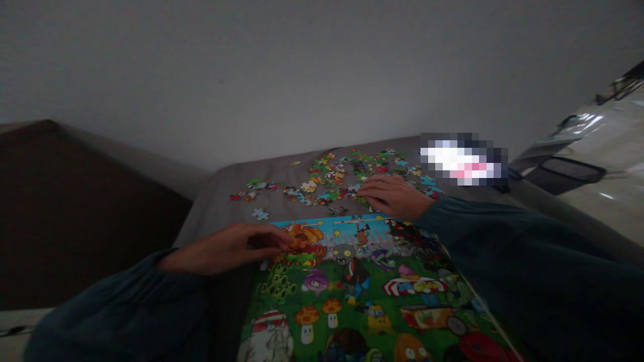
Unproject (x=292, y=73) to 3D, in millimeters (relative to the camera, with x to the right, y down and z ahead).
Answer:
(-127, -544, 607)

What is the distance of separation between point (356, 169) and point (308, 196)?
150 millimetres

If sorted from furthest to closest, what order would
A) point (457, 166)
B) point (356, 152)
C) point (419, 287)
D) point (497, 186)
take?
point (356, 152)
point (457, 166)
point (497, 186)
point (419, 287)

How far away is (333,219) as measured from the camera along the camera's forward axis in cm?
30.4

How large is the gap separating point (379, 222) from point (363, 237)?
4.5 cm

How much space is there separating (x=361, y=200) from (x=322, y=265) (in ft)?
0.54

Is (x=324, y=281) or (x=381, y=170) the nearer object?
(x=324, y=281)

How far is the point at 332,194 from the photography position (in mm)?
350

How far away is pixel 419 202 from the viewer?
25.2cm

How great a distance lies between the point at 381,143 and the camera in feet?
1.55

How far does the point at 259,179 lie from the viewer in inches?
15.96

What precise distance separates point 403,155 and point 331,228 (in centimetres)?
31.3

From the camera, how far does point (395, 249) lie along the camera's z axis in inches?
9.82

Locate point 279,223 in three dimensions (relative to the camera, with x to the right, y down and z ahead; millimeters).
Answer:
(-90, 106, 305)

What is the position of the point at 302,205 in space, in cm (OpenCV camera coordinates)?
(-5.0, 6.7, 33.6)

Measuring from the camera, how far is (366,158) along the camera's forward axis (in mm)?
431

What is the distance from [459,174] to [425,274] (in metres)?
0.28

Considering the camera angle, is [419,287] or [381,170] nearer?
[419,287]

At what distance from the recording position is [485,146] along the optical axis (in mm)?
400

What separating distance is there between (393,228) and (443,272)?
9.3cm

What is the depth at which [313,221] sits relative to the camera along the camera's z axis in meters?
0.30

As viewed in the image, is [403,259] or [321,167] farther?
[321,167]

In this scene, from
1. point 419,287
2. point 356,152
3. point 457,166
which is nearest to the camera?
point 419,287
